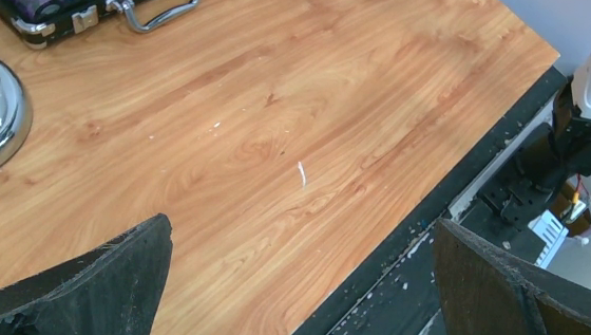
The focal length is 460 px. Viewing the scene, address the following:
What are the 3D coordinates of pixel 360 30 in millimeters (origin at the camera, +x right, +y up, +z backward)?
(91, 193, -642)

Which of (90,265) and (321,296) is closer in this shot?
(90,265)

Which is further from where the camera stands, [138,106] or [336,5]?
[336,5]

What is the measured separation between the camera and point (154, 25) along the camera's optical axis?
0.527 metres

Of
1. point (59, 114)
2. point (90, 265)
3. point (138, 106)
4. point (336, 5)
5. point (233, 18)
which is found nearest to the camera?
point (90, 265)

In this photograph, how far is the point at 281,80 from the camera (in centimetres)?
55.4

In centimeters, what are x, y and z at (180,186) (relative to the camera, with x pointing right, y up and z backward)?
(-11.2, -1.9, -45.0)

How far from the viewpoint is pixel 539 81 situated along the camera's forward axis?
2.364 feet

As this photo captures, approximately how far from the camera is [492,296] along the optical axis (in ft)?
0.332

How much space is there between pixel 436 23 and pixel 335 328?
49.7 cm

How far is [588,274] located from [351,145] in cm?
33.6

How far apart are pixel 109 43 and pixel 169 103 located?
98 millimetres

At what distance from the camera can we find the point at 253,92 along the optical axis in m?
0.533

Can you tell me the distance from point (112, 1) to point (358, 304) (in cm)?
40.6

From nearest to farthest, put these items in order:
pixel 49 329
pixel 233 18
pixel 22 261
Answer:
pixel 49 329
pixel 22 261
pixel 233 18

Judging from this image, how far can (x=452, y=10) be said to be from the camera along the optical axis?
73.5 cm

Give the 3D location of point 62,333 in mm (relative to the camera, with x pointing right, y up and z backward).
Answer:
(-42, -30, -83)

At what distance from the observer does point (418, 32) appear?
679mm

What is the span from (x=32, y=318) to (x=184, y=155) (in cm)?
40.2

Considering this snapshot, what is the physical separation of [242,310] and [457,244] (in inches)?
12.54

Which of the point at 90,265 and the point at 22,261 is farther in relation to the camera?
the point at 22,261

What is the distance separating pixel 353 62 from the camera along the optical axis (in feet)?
1.986

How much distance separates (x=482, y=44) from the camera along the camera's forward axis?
713mm
